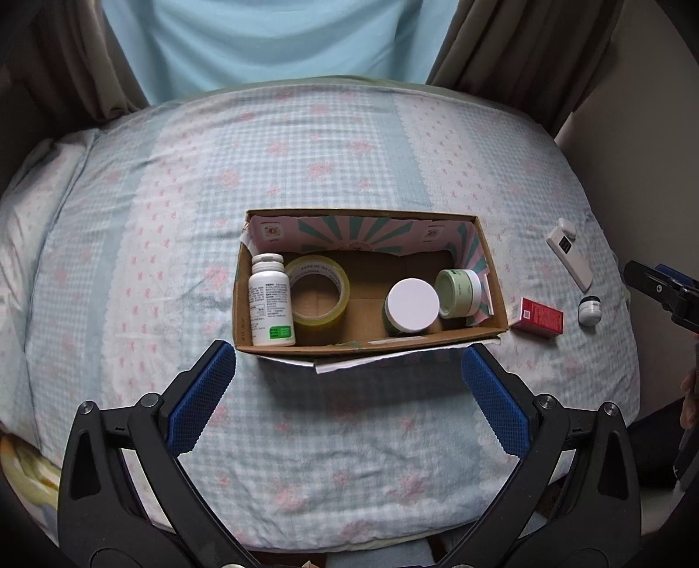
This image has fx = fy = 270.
What's the depth of the white-lidded jar seen at (413,306) in this frame in cm? Answer in JSON.
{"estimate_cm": 32.5}
What depth does the camera see the white pill bottle seen at (270,302) at in cm? Answer in JSON.
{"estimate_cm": 27.3}
Please report the distance between the lens and the white remote seen at (570,256). Measure in cm. Answer in JSON.
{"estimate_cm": 42.9}
What is the depth value of the red carton seen at (538,317) in cm? Answer in JSON.
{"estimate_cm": 35.0}
Would you say the checked bedsheet seen at (306,153) is behind the pale green jar seen at (461,292), depth-wise, from the camera's view? Answer in JSON.
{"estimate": true}
depth from camera for the yellow tape roll seen at (319,295)
Measure in cm. Answer in JSON.
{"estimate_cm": 36.6}
